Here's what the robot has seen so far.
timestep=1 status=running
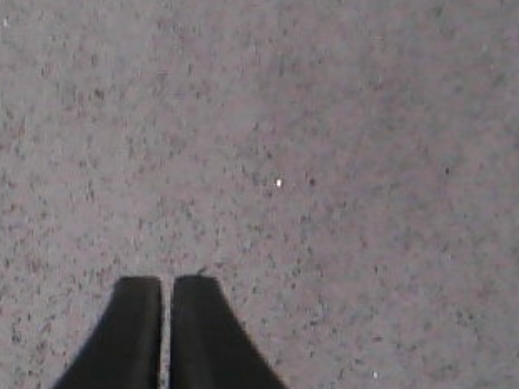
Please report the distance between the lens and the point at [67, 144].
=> About 41.9 cm
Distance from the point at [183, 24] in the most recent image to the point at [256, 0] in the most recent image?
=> About 5.4 cm
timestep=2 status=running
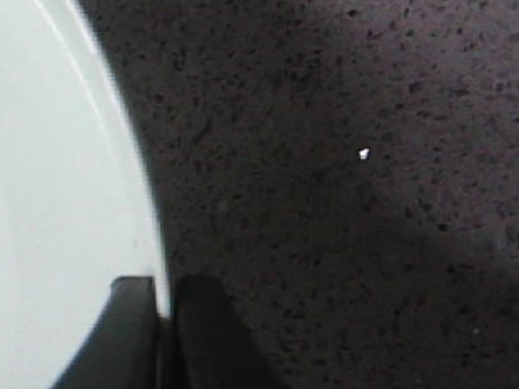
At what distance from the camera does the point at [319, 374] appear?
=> About 21.9 cm
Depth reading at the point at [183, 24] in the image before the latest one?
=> About 49.4 cm
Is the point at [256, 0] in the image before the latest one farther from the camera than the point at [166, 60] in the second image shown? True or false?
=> True
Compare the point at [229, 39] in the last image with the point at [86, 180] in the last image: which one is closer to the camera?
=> The point at [86, 180] in the last image
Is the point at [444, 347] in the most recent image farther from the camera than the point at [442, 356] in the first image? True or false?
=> False
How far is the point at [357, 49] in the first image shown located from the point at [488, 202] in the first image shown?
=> About 12.2 cm
